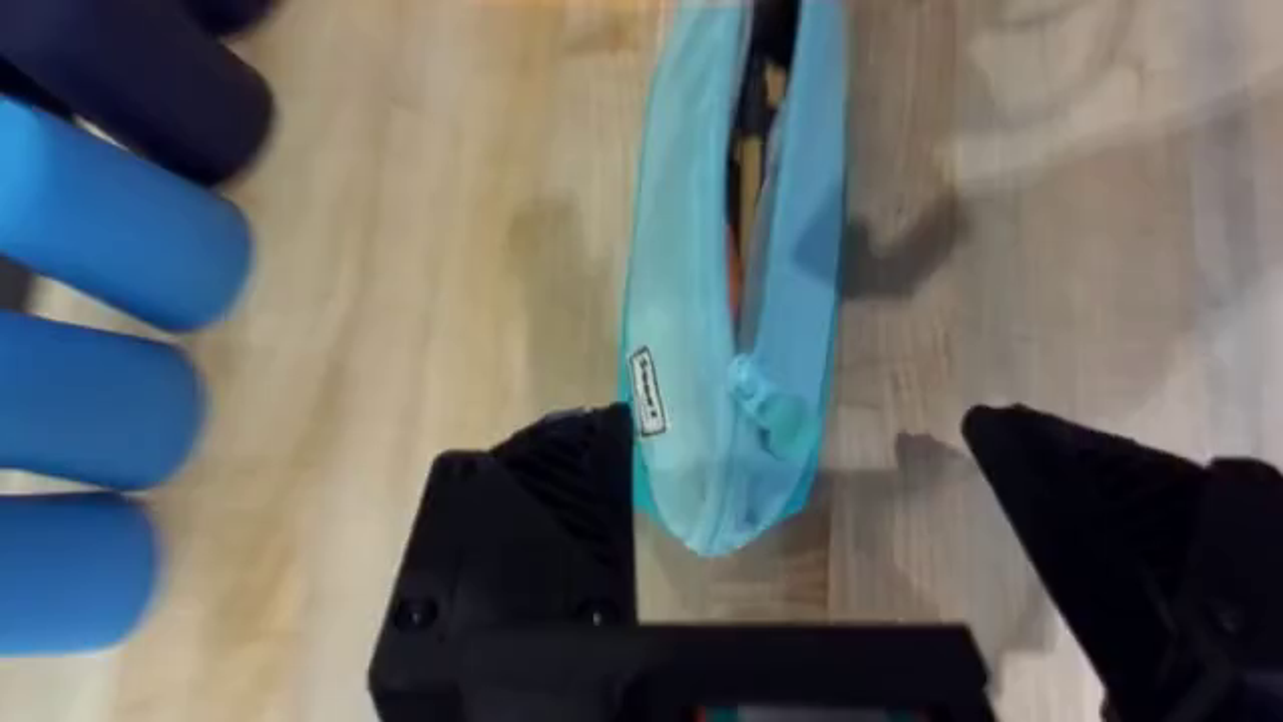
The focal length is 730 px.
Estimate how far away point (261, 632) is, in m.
0.33
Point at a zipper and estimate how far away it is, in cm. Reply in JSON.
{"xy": [746, 376], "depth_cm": 21.1}
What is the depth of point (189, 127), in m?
0.34
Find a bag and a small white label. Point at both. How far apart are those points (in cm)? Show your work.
Bag: at (732, 301), depth: about 22.4 cm
Small white label: at (648, 392), depth: about 26.4 cm
Offset in the image plane: about 3.8 cm
Depth offset = 26.4 - 22.4 = 4.0 cm
Total distance = sqrt(offset in the image plane^2 + depth offset^2) = sqrt(3.8^2 + 4.0^2) = 5.5 cm
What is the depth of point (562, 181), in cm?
34.4
